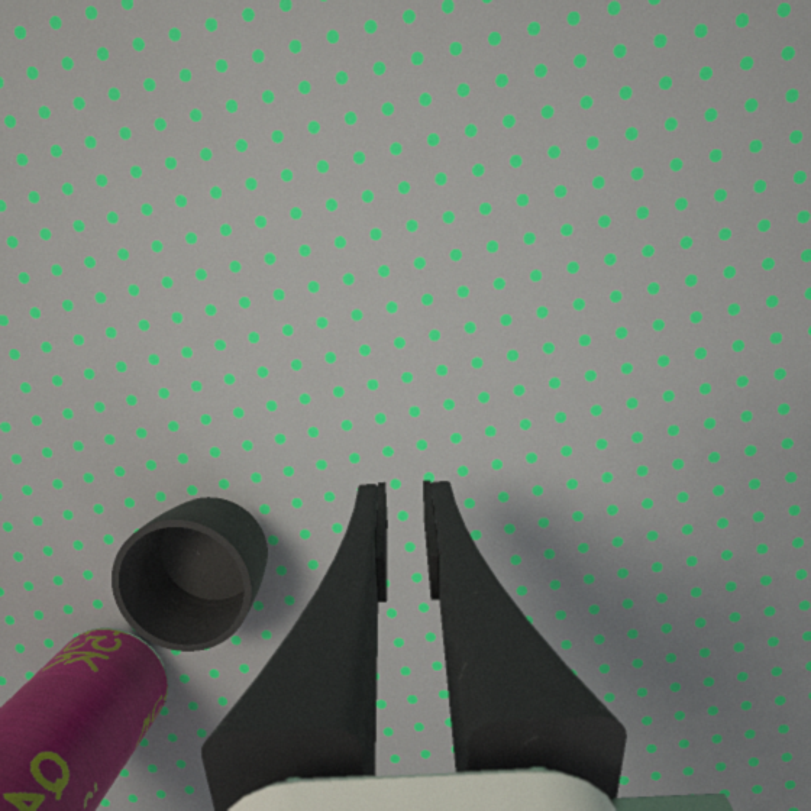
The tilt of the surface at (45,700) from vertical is 0 deg.
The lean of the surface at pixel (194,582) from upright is 90 deg.
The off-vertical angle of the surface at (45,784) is 0 deg.
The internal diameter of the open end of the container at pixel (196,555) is 50 millimeters.
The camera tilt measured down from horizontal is 79 deg.
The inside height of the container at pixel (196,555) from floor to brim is 31 millimeters.
